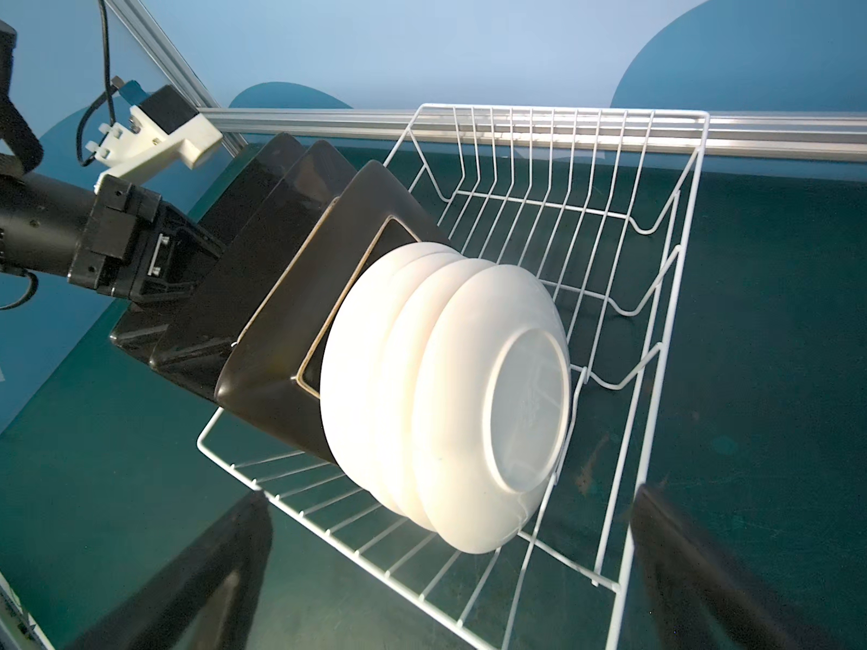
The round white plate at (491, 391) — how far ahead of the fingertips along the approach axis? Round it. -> 12cm.
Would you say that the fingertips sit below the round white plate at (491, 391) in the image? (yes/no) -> Yes.
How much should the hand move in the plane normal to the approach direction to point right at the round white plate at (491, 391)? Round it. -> 3cm to the right and 7cm down.
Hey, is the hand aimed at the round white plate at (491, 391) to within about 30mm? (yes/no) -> No.
